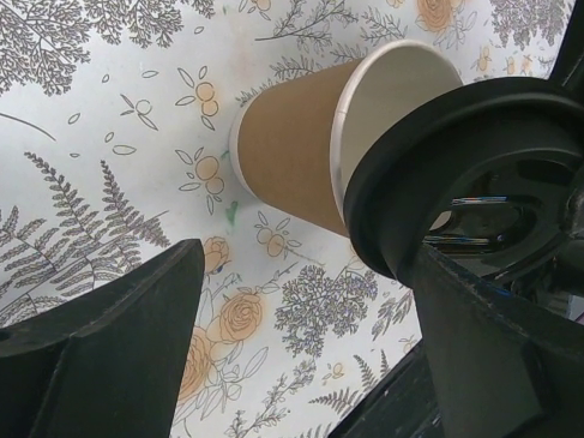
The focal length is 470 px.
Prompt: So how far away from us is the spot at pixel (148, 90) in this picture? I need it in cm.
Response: 20.8 cm, roughly.

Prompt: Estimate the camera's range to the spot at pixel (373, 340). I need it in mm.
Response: I'd estimate 330 mm.

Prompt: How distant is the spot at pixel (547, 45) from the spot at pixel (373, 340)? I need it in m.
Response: It comes to 0.333 m.

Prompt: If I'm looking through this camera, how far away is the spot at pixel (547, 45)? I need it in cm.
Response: Depth: 43.5 cm.

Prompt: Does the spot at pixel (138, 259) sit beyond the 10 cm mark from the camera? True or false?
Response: True

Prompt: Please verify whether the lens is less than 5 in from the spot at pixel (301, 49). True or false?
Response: False

